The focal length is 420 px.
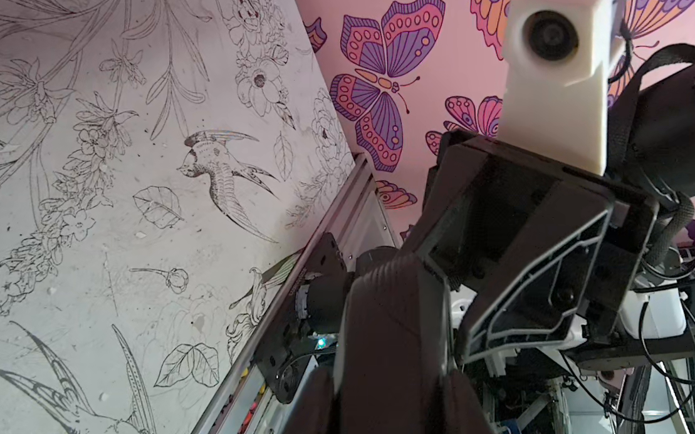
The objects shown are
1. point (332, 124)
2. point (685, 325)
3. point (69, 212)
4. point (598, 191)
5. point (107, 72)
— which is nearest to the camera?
point (598, 191)

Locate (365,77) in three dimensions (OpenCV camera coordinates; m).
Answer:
(0.031, -0.219, 0.682)

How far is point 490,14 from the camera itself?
56.6cm

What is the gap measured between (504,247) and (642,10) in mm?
514

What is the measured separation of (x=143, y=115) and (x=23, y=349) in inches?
6.91

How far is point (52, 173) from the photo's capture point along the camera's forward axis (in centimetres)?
30.0

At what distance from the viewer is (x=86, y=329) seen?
12.32 inches

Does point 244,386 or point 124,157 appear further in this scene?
point 244,386

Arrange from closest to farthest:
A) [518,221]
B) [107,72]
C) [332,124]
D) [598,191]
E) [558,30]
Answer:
[558,30], [598,191], [518,221], [107,72], [332,124]

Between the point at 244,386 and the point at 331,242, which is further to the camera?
the point at 331,242

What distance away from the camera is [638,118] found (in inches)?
8.51

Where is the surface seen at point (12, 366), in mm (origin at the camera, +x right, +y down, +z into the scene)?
(-188, 77, 274)

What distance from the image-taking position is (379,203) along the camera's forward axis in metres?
0.788

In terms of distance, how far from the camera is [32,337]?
0.285 m

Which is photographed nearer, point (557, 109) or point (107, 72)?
point (557, 109)

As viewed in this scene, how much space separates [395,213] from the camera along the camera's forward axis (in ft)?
2.658

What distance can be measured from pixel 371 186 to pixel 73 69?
515 mm

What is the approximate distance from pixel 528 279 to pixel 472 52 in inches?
20.95

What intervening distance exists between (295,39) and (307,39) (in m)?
0.035

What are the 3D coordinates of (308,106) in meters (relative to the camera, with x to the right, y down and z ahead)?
(-0.056, -0.154, 0.612)

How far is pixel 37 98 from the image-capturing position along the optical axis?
294 millimetres

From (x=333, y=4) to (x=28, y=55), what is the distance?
0.447m

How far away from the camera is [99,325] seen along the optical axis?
320 millimetres
